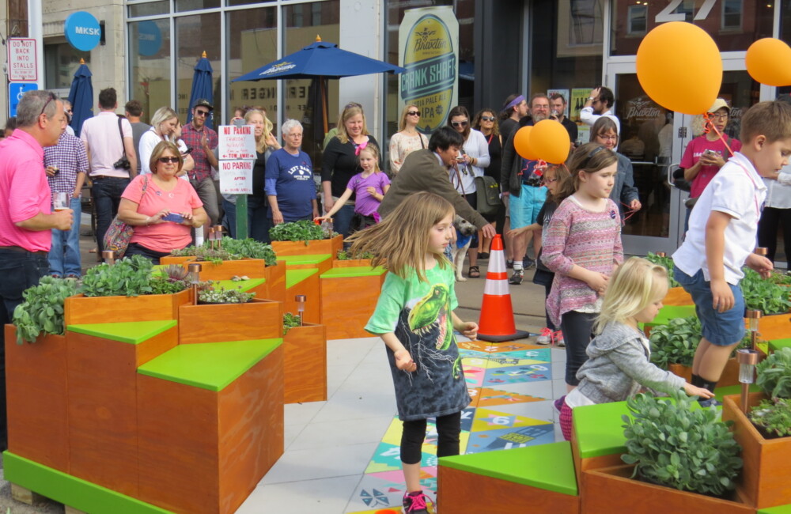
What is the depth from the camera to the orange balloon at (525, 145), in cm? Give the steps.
Edges: (523, 126), (529, 160)
True size across the view: about 30.2 cm
Size in the image = sqrt((529 - 523)^2 + (160 - 126)^2) = 35 px
Focal length: about 880 px
Depth = focal length * true size / size in the image = 880 * 30.2 / 35 = 759.3 cm
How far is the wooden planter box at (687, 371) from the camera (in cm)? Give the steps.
Edges: (669, 370), (738, 364)
True size across the view: about 37.2 cm
Size in the image = sqrt((738 - 669)^2 + (370 - 364)^2) = 69 px
Depth = focal length * true size / size in the image = 880 * 37.2 / 69 = 474.4 cm
